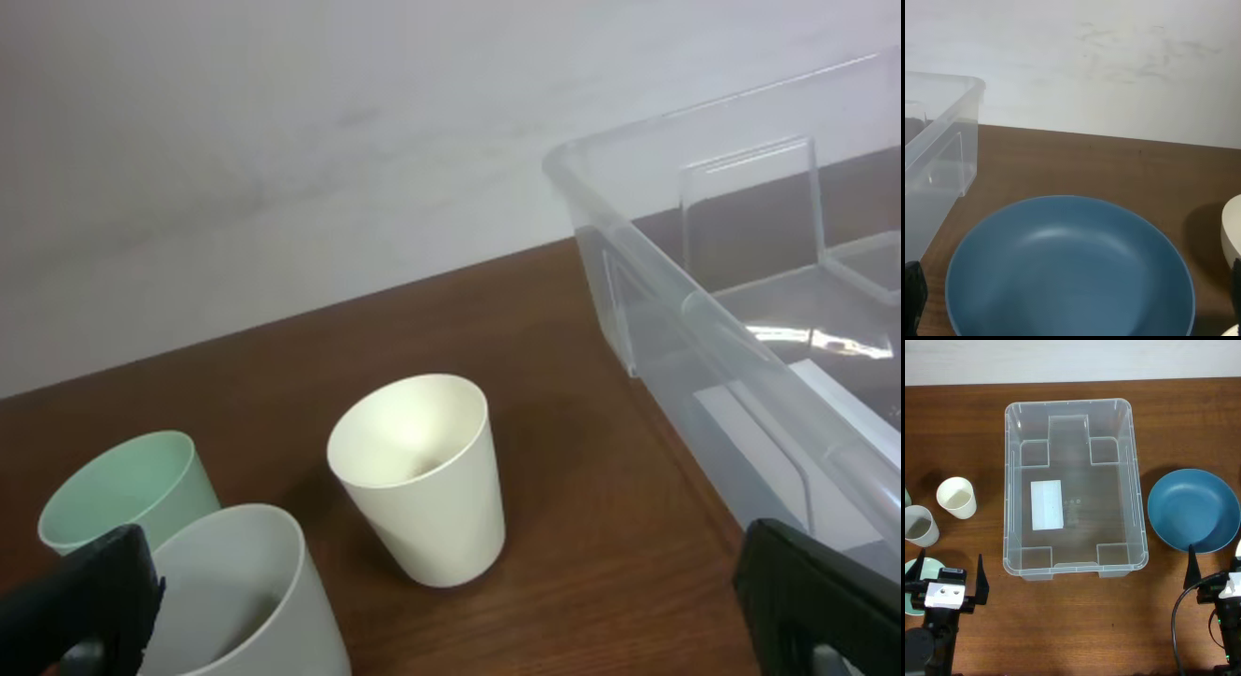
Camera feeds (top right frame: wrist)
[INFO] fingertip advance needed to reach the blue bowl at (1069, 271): 16.8 cm
